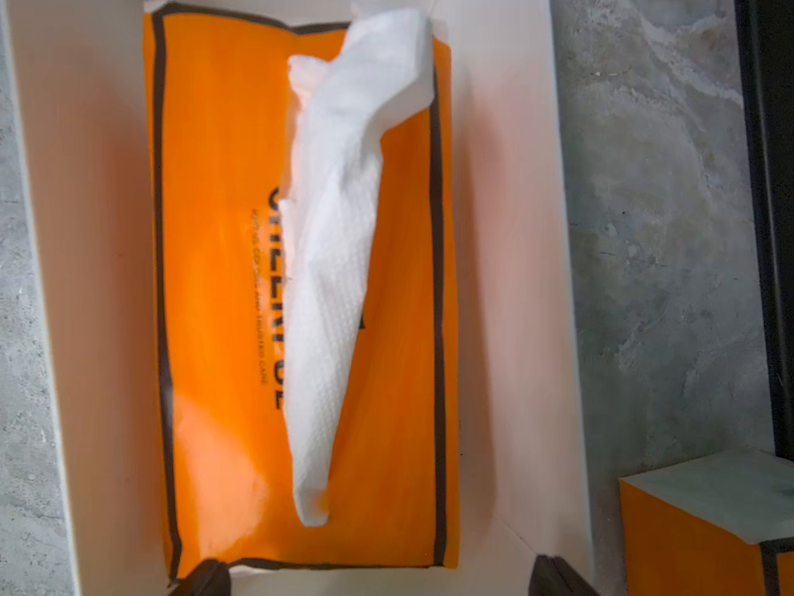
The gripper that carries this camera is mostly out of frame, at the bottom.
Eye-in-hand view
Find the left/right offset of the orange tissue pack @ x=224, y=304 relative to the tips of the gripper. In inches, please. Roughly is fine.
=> left by 2
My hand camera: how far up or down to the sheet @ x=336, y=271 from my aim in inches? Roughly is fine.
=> up by 2
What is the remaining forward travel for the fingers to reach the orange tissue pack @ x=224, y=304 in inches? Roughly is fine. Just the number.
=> 2
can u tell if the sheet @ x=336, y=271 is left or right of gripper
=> left
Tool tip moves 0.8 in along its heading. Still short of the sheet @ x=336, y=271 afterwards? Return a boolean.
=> True
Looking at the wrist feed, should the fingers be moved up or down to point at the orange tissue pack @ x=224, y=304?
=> up
